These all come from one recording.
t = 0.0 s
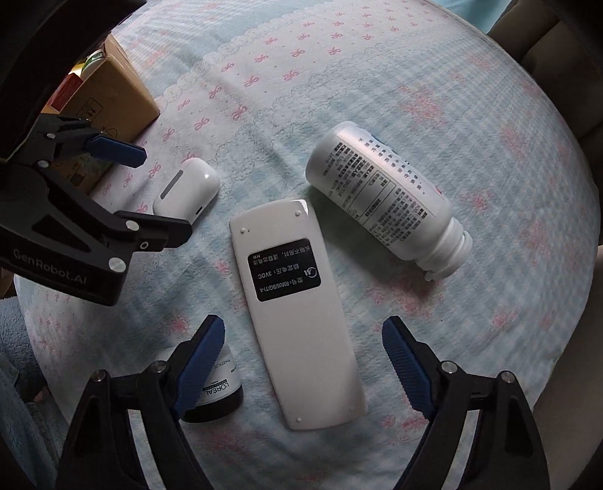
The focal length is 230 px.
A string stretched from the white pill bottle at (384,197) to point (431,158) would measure 85 mm.
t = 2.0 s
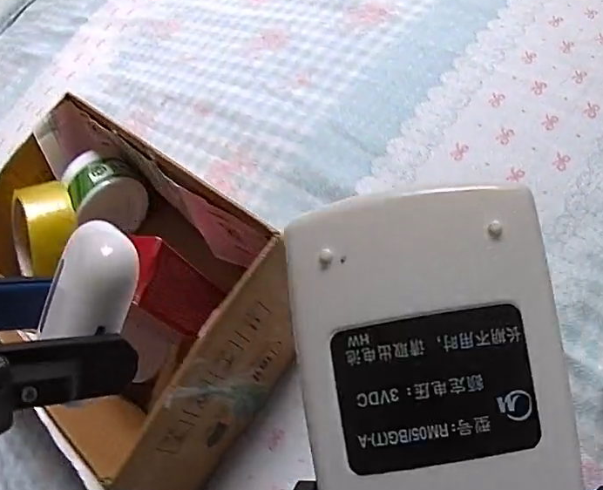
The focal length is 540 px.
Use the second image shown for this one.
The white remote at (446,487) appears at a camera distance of 93 mm.
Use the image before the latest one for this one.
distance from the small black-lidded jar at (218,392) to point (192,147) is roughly 188 mm
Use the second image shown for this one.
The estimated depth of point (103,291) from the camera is 160 mm.
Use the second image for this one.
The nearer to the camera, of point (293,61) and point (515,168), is point (515,168).
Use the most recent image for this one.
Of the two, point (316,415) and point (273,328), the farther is point (273,328).
